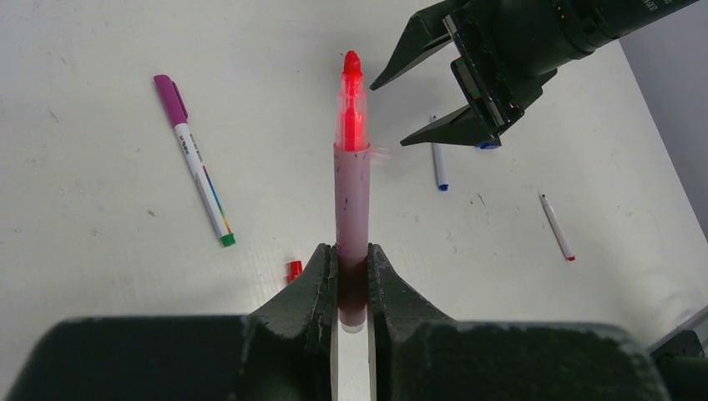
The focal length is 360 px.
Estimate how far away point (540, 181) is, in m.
0.457
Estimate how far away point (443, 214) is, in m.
0.373
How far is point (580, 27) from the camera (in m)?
0.200
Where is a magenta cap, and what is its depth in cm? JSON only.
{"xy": [165, 85], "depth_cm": 27.4}
